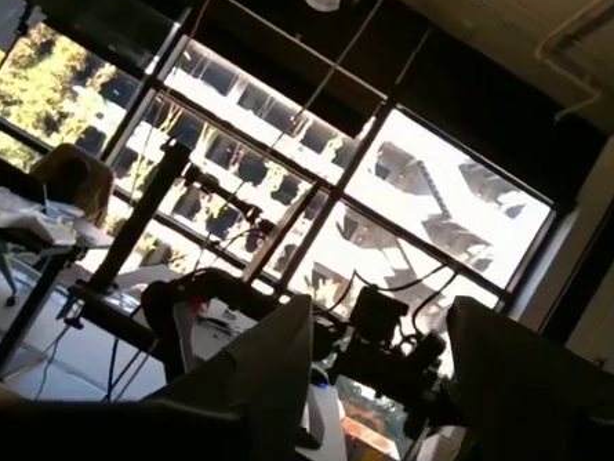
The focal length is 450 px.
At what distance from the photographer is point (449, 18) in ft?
10.354

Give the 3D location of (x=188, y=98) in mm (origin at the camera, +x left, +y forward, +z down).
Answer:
(901, 3481, -1006)

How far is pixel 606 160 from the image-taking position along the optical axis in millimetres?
3227

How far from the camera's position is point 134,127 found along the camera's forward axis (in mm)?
3482

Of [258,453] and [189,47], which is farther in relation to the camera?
[189,47]

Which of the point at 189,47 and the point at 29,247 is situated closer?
the point at 29,247

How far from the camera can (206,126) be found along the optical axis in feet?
11.481

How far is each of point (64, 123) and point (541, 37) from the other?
11.283 feet

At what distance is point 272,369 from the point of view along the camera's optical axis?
7.0 cm

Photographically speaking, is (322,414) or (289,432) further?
(322,414)

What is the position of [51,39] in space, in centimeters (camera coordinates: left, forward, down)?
(187.8, 340.4, -140.9)

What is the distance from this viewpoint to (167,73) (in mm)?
3450

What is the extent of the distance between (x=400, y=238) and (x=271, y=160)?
1.185 meters

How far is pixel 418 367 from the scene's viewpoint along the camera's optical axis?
58.0cm

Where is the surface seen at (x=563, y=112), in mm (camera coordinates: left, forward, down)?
(-1944, 3270, -894)

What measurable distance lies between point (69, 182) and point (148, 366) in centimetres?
263.9

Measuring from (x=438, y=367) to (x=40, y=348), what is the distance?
2.768m

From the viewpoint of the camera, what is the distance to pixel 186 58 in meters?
3.452

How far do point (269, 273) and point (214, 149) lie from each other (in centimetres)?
105.9

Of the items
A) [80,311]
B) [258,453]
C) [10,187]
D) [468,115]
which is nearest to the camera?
[258,453]

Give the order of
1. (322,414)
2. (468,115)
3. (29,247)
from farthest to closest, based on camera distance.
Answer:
(468,115) → (29,247) → (322,414)

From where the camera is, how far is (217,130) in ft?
11.483

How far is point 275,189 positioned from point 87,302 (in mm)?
2542
